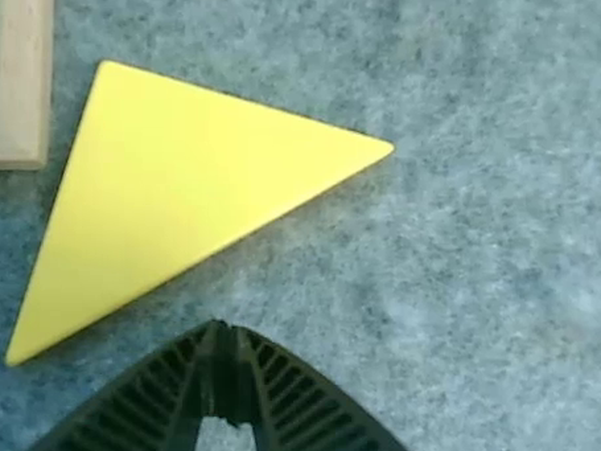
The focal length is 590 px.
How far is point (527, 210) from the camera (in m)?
0.145
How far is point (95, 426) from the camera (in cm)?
9.0
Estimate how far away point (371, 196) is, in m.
0.142
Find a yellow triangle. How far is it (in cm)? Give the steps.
Pixel: (178, 167)
Edges: (98, 75), (202, 259)
Apparent span = √((202 - 98)² + (259 - 75)²) = 211 px
Physical span ≈ 4.6 cm
Distance from the camera = focal length × physical span / apparent span = 590 × 4.6 / 211 = 12.9 cm
